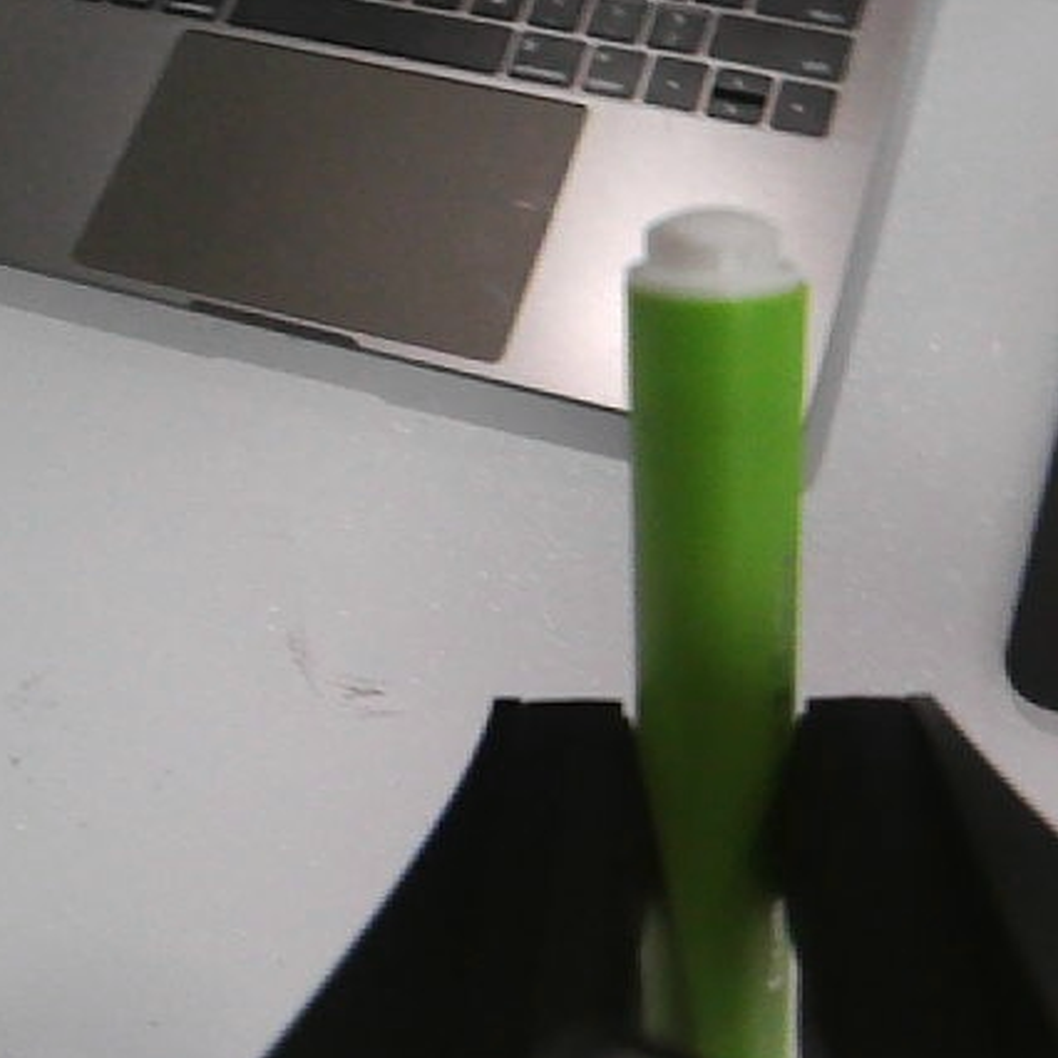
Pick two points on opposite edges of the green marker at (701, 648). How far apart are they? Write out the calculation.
Real size: about 1.4 cm
Edge pixels: (637, 648), (795, 648)
Size in pixels = 795 - 637 = 158 px
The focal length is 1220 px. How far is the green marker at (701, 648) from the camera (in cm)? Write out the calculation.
Depth = focal length * real size / size in pixels = 1220 * 1.4 / 158 = 10.8 cm
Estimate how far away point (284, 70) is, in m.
0.38
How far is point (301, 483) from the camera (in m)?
0.34
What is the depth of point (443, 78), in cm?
36.8
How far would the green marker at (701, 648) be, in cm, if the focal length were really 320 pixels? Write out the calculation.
Depth = focal length * real size / size in pixels = 320 * 1.4 / 158 = 2.8 cm
